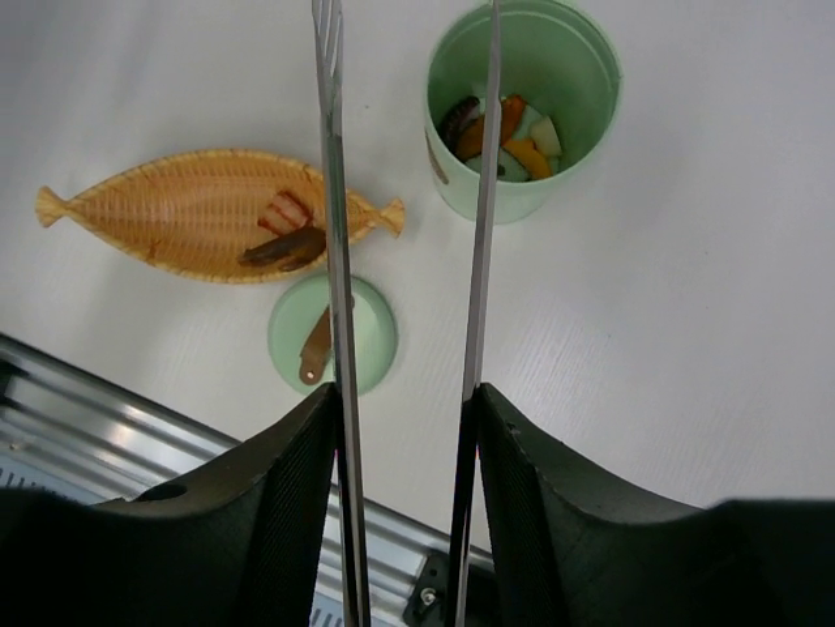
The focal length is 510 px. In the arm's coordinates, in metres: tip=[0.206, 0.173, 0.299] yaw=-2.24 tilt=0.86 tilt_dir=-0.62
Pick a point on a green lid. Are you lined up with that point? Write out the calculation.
Green lid: pixel (296, 312)
Going straight down, the gripper lands at: (426, 336)
Error right in the picture ~ -0.106 m
Error up in the picture ~ 0.019 m
Picture right, in the arm's axes = (cos(yaw), sin(yaw)) = (cos(-2.24), sin(-2.24)) = (-0.620, -0.784)
Picture up, in the arm's axes = (-sin(yaw), cos(yaw)) = (0.784, -0.620)
Move = error right * picture right + error up * picture up = -0.106 * (-0.620, -0.784) + 0.019 * (0.784, -0.620) = (0.081, 0.071) m
Goal = tip + move = (0.206, 0.173) + (0.081, 0.071) = (0.287, 0.244) m
Distance to move = sqrt(0.081**2 + 0.071**2) = 0.108 m
Lined up (within 0.02 m)? 0.108 >= 0.02, so no
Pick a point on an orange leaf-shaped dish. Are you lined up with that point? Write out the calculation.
Orange leaf-shaped dish: pixel (180, 212)
Going straight down, the gripper lands at: (426, 336)
Error right in the picture ~ -0.210 m
Error up in the picture ~ 0.104 m
Picture right, in the arm's axes = (cos(yaw), sin(yaw)) = (cos(-2.24), sin(-2.24)) = (-0.620, -0.784)
Picture up, in the arm's axes = (-sin(yaw), cos(yaw)) = (0.784, -0.620)
Move = error right * picture right + error up * picture up = -0.210 * (-0.620, -0.784) + 0.104 * (0.784, -0.620) = (0.212, 0.100) m
Goal = tip + move = (0.206, 0.173) + (0.212, 0.100) = (0.418, 0.273) m
Distance to move = sqrt(0.212**2 + 0.100**2) = 0.234 m
Lined up (within 0.02 m)? 0.234 >= 0.02, so no
